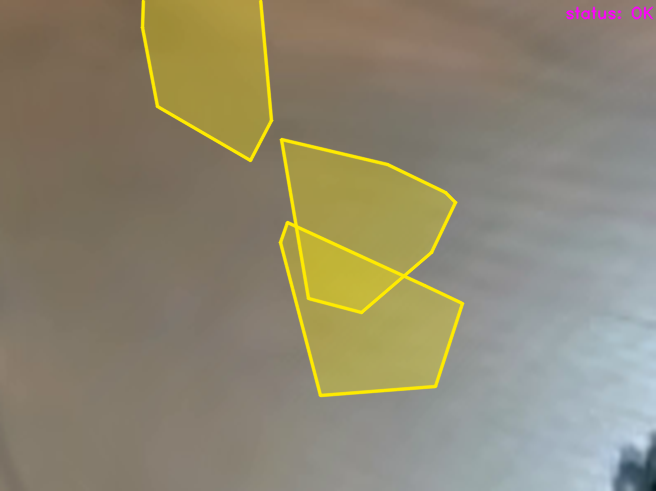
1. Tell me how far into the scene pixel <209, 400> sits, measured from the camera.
Somewhere near 24.6 centimeters.
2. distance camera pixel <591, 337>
Approximately 19.2 centimeters.
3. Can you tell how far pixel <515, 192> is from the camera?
Roughly 19.2 centimeters from the viewpoint.
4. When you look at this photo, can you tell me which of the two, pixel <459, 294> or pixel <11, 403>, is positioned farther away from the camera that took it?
The farther one is pixel <11, 403>.
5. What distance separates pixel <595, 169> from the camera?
The camera is 18.4 centimeters from pixel <595, 169>.
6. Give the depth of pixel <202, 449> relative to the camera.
About 25.1 centimeters.
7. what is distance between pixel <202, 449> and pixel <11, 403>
I'd say 6.9 centimeters.
